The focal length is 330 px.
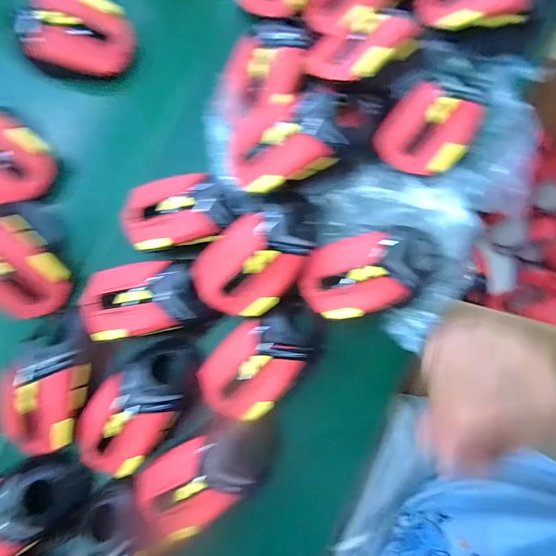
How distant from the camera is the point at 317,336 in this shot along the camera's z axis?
0.972 feet

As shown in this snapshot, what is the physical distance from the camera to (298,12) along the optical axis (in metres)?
0.32

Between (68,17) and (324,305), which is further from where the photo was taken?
(68,17)

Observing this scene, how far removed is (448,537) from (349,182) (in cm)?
32.3

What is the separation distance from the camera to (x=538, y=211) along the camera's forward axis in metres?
0.57

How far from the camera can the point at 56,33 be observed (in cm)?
32.7

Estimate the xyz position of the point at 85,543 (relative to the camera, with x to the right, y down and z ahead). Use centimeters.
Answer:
(-15.1, 21.1, 26.2)

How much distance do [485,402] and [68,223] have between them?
1.212 feet

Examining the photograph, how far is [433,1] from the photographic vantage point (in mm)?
310

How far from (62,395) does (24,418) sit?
3.3 cm

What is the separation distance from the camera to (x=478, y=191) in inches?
11.03

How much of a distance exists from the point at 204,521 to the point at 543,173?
708 mm

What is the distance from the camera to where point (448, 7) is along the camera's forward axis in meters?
0.31

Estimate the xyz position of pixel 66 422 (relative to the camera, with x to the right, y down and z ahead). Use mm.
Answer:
(-170, 118, 273)

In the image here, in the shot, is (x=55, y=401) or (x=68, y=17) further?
(x=68, y=17)

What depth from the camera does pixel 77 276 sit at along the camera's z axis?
12.57 inches

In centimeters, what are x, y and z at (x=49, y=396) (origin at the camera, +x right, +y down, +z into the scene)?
(-18.1, 9.6, 27.1)

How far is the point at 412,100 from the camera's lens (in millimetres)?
280

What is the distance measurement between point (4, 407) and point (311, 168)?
1.002 ft

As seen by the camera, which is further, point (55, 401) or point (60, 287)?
point (60, 287)

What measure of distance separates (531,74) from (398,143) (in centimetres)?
13.7
